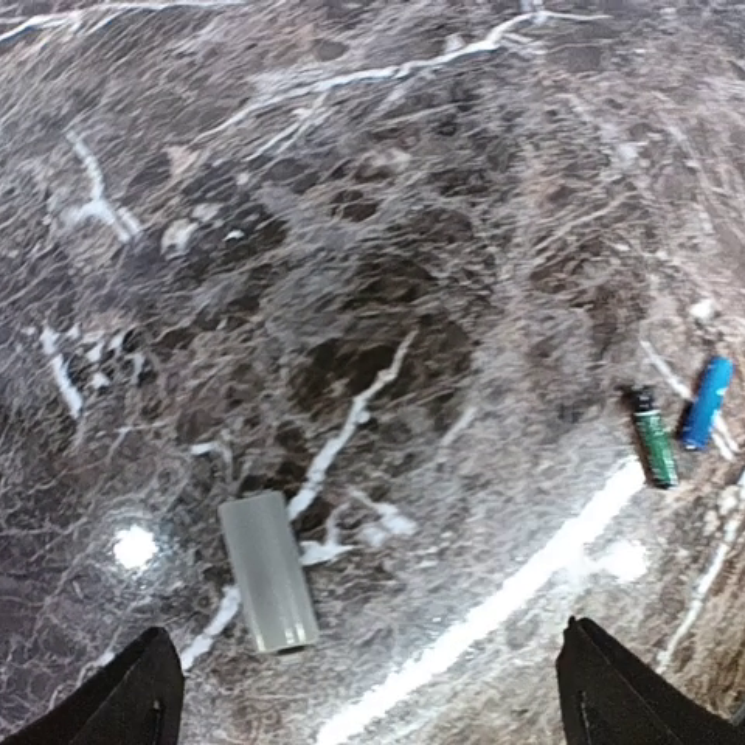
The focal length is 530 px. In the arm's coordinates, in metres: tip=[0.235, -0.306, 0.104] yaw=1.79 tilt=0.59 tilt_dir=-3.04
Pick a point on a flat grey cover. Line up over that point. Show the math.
Flat grey cover: pixel (269, 571)
Going straight down, the gripper lands at: (351, 570)
Gap right in the image ≈ -0.030 m
Gap up in the image ≈ 0.000 m
Image right, in the arm's axes = (cos(yaw), sin(yaw)) = (cos(1.79), sin(1.79)) = (-0.217, 0.976)
Image up, in the arm's axes = (-sin(yaw), cos(yaw)) = (-0.976, -0.217)
Move = gap right × image right + gap up × image up = -0.030 × (-0.217, 0.976) + 0.000 × (-0.976, -0.217) = (0.007, -0.029) m
Goal = tip + move = (0.235, -0.306) + (0.007, -0.029) = (0.242, -0.335) m
Distance to move = √(0.007² + (-0.029)²) = 0.030 m
Already lined up (within 0.02 m)? 0.030 ≥ 0.02, so no
